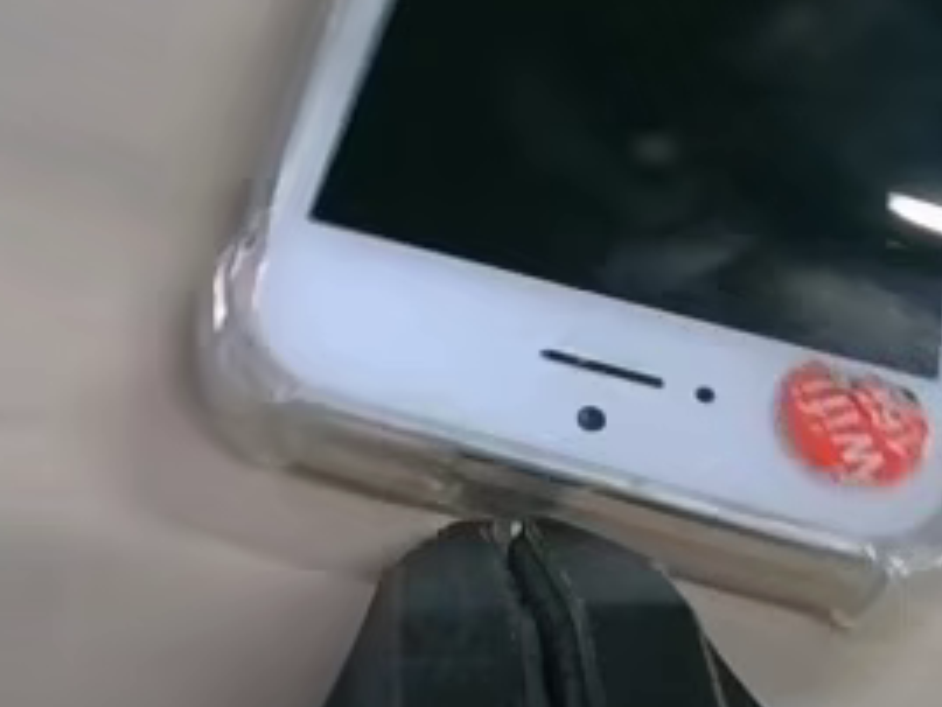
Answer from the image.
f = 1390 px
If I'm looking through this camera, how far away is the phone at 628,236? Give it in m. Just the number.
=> 0.107
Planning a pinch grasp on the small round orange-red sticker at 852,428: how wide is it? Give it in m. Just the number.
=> 0.011
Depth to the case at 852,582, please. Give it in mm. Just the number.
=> 98
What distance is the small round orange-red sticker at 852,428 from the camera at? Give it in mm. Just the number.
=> 101
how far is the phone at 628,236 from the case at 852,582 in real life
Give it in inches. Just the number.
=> 1.2
